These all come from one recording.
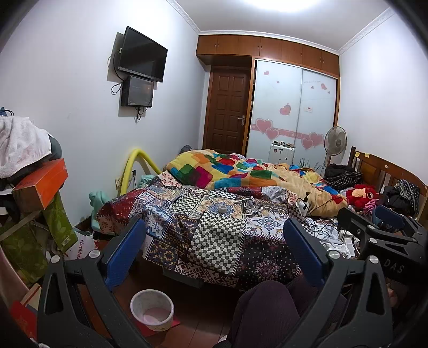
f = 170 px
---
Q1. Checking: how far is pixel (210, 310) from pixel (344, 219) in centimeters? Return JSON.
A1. {"value_cm": 85.4}

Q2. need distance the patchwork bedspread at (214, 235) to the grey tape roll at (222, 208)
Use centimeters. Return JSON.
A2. {"value_cm": 15.0}

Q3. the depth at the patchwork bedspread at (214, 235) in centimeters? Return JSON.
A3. {"value_cm": 61.9}

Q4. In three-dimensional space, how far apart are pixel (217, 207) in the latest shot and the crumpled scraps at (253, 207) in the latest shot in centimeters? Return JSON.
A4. {"value_cm": 17.6}

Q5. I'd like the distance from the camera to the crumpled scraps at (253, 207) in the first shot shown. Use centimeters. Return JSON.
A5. {"value_cm": 77.7}

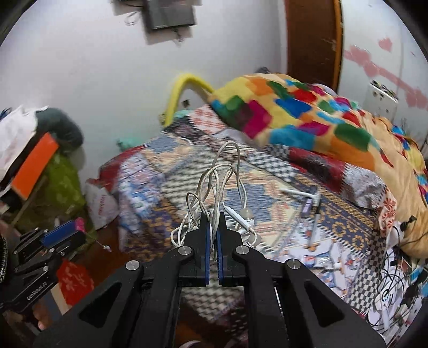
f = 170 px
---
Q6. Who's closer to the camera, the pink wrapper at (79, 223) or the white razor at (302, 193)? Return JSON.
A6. {"value": "pink wrapper"}

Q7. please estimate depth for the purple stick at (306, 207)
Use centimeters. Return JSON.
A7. {"value_cm": 33.0}

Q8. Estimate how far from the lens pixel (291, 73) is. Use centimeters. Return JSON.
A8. {"value_cm": 209.0}

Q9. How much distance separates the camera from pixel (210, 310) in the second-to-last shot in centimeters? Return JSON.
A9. {"value_cm": 62.7}

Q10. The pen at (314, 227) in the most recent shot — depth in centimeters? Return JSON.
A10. {"value_cm": 30.4}

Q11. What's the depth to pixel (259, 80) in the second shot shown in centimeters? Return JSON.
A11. {"value_cm": 70.8}

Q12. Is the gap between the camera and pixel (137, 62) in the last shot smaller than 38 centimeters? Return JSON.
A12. {"value": false}

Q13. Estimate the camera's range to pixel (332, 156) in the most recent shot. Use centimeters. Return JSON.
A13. {"value_cm": 41.0}

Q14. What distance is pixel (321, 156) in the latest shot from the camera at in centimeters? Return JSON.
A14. {"value_cm": 43.3}

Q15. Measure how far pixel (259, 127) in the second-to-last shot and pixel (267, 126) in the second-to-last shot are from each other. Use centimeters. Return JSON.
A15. {"value_cm": 13.7}

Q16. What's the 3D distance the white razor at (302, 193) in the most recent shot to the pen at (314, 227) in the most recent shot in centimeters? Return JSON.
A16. {"value_cm": 8.5}

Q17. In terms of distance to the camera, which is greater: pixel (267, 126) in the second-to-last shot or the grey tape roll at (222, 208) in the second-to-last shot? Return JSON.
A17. {"value": "pixel (267, 126) in the second-to-last shot"}

